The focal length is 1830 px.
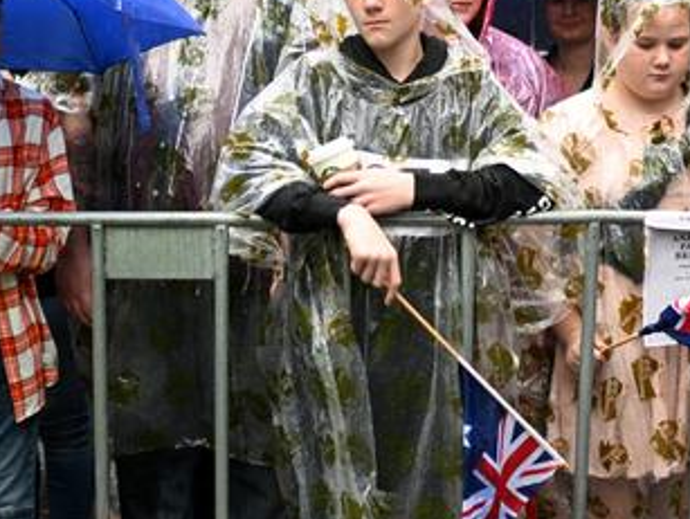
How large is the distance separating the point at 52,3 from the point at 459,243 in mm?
1233

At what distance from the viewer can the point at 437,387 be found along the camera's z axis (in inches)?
177

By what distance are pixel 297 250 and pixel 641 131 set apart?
0.95 meters

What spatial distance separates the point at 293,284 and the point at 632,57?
1.04 metres

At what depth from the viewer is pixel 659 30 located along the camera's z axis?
15.2 ft

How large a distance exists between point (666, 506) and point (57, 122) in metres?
1.85

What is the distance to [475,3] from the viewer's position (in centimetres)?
552

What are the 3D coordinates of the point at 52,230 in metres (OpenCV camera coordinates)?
(-0.72, -0.07, 4.45)

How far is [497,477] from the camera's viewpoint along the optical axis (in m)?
4.39

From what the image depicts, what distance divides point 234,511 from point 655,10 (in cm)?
174

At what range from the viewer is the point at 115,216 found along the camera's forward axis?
432cm

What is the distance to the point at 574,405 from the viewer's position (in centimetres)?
466

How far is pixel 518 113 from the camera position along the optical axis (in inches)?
178

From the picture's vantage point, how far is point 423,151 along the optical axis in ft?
14.7

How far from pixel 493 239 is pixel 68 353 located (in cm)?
150

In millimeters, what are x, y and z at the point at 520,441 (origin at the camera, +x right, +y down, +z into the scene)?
(410, 426, 4319)

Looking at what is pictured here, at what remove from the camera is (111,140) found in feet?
16.7

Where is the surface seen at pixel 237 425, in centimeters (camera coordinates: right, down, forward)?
(-28, 44, 481)
